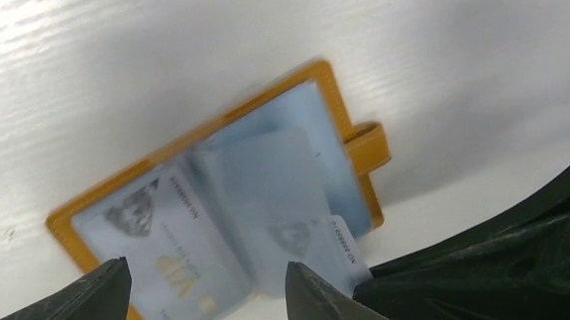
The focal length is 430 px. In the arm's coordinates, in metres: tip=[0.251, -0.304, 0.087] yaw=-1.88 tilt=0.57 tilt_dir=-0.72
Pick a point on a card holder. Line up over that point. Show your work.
Card holder: pixel (115, 210)
Spot straight below the gripper: (180, 205)
Gap right in the picture ~ -0.031 m
Gap up in the picture ~ -0.002 m
Picture right, in the arm's axes = (cos(yaw), sin(yaw)) = (cos(-1.88), sin(-1.88)) = (-0.304, -0.953)
Picture up, in the arm's axes = (-sin(yaw), cos(yaw)) = (0.953, -0.304)
Move = gap right * picture right + gap up * picture up = -0.031 * (-0.304, -0.953) + (-0.002) * (0.953, -0.304) = (0.008, 0.030) m
Goal = tip + move = (0.251, -0.304) + (0.008, 0.030) = (0.259, -0.274) m
Length of the move = sqrt(0.008**2 + 0.030**2) = 0.031 m
Lined up already (within 0.02 m)? 0.031 >= 0.02, so no
